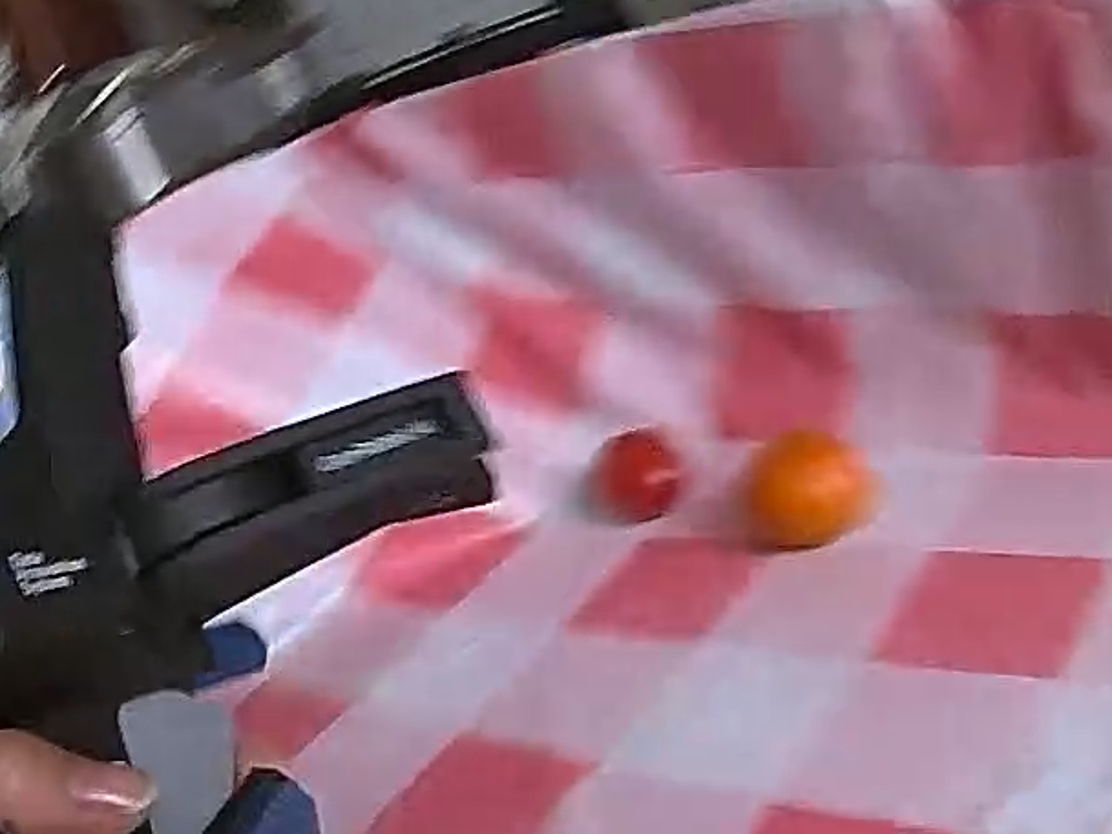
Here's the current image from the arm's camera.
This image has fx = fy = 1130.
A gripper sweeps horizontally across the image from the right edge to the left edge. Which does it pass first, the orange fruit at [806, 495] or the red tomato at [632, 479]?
the orange fruit
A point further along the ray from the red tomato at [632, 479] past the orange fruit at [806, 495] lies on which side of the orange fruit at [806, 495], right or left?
right
